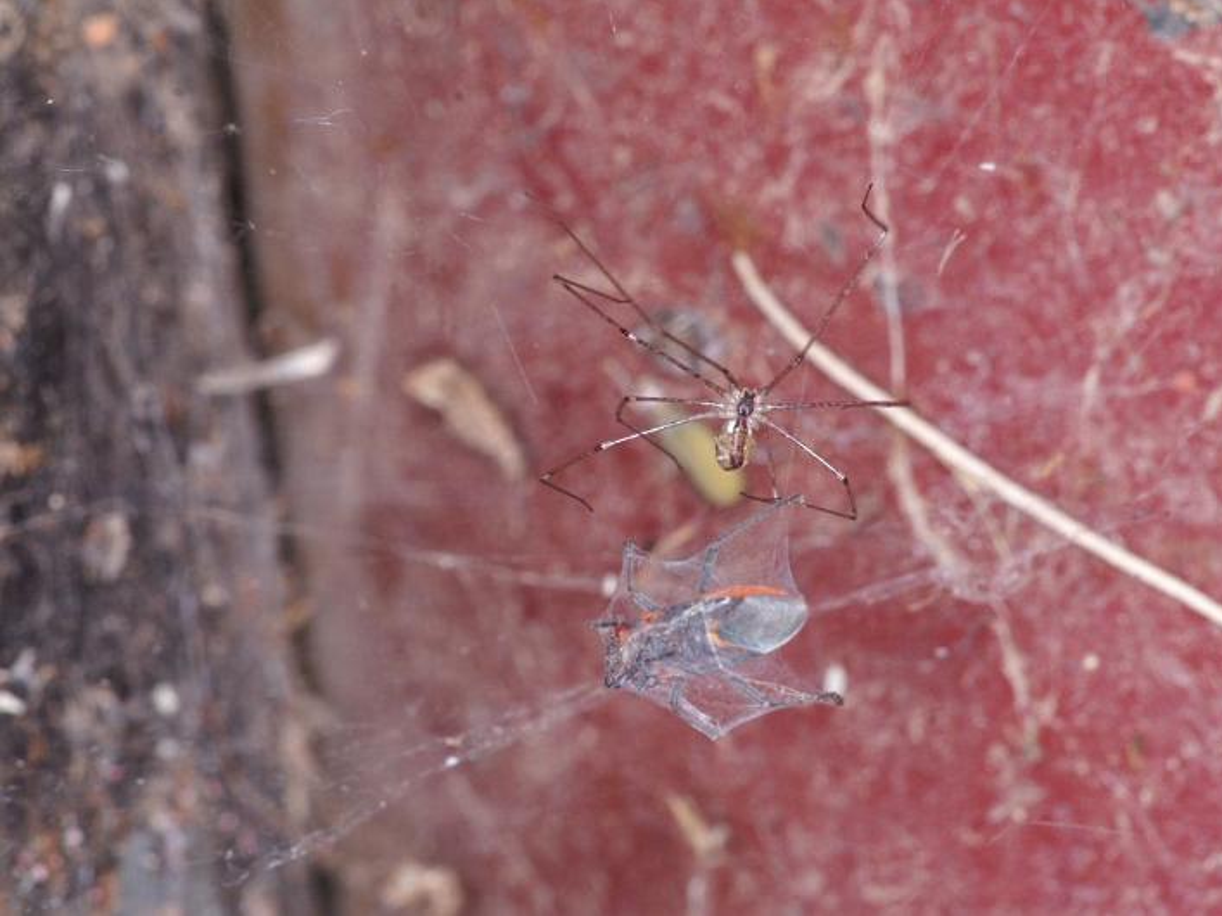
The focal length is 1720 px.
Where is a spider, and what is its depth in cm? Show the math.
Location: (726, 384)
Edges: (553, 277), (903, 401)
Size in the image = sqrt((903 - 553)^2 + (401 - 277)^2) = 371 px
True size: about 2.2 cm
Depth = focal length * true size / size in the image = 1720 * 2.2 / 371 = 10.2 cm
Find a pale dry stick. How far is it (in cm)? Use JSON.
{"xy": [984, 470], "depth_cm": 10.0}
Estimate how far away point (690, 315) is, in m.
0.10
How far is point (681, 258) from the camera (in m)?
0.10
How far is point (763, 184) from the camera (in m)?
0.10
